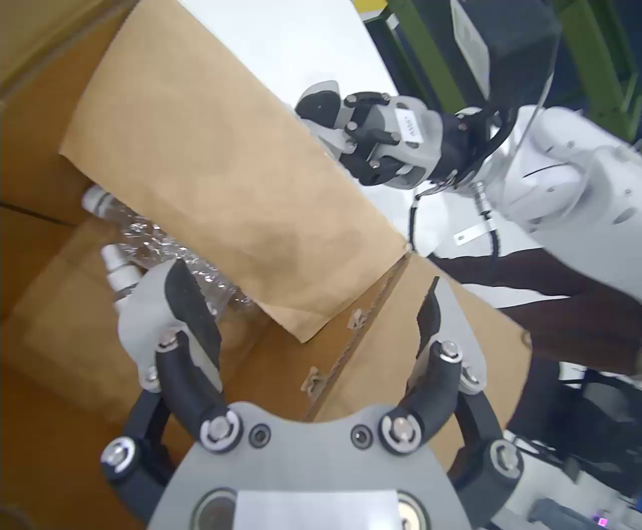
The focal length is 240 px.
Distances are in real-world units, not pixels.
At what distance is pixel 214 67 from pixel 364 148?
4.38 inches

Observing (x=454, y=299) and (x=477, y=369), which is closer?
(x=477, y=369)

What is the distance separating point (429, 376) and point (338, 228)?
0.123 m

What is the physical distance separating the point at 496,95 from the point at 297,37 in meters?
0.317

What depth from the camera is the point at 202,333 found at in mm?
94

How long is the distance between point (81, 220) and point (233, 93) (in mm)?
209

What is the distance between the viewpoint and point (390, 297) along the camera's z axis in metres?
0.167

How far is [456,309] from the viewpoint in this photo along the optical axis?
0.326 feet

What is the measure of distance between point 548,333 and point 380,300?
0.770 m

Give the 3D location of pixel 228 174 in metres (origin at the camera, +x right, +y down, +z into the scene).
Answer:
(-0.056, -0.063, 0.159)

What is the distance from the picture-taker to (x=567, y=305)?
23.38 inches

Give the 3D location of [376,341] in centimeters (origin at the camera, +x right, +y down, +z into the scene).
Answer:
(4.1, 4.8, 15.6)

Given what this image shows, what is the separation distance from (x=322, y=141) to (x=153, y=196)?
12.8 cm

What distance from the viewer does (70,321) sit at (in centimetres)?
22.5

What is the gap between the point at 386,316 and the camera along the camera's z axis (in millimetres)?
163

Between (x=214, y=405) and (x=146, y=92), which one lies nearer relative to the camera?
(x=214, y=405)

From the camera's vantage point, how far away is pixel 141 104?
0.453ft

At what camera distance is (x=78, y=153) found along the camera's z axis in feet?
0.476

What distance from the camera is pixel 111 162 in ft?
0.490

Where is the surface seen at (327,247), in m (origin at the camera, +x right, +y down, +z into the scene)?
(0.011, -0.016, 0.182)

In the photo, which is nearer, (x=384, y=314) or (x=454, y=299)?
(x=454, y=299)

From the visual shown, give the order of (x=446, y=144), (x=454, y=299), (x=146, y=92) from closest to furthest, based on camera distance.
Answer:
(x=454, y=299) < (x=146, y=92) < (x=446, y=144)

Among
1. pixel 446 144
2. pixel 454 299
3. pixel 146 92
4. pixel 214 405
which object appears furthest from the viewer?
pixel 446 144
